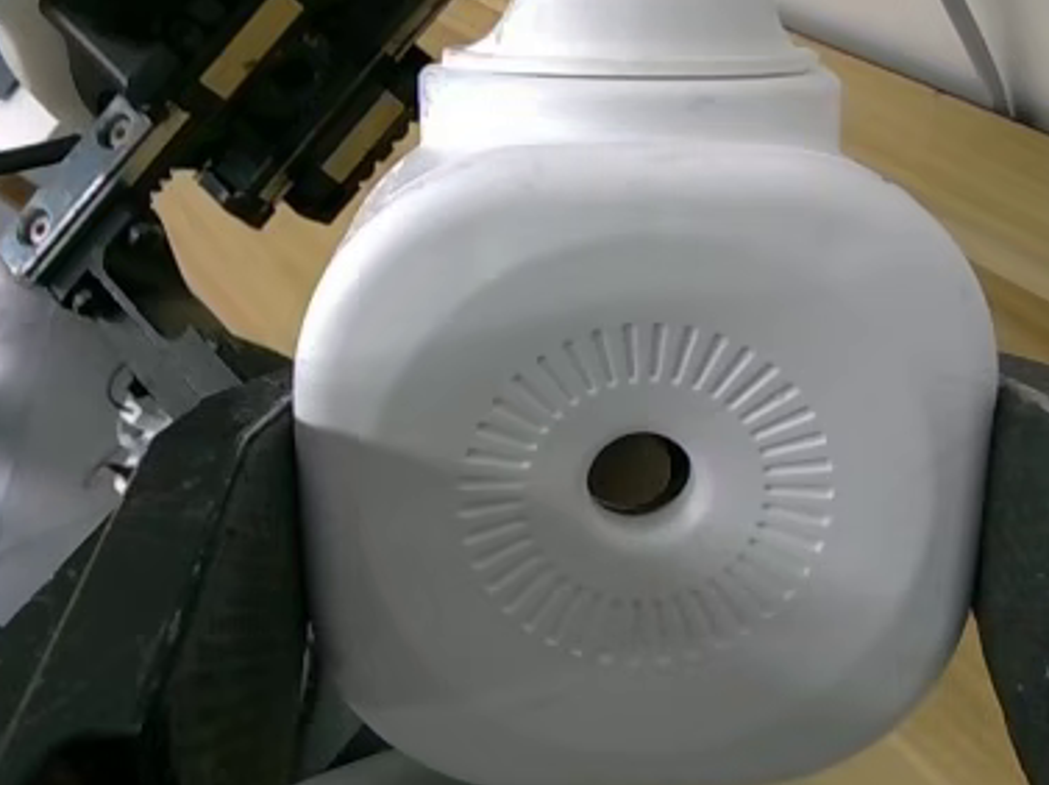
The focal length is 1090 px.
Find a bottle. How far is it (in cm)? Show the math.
Position in the image: (644, 368)
Endpoints: (299, 350), (994, 350)
Size in the image = 994 - 299 = 695 px
Physical size ~ 5.6 cm
Distance from the camera = focal length * physical size / size in the image = 1090 * 5.6 / 695 = 8.8 cm
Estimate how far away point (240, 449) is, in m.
0.081
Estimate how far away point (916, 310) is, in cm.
8.4
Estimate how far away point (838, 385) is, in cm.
8.5
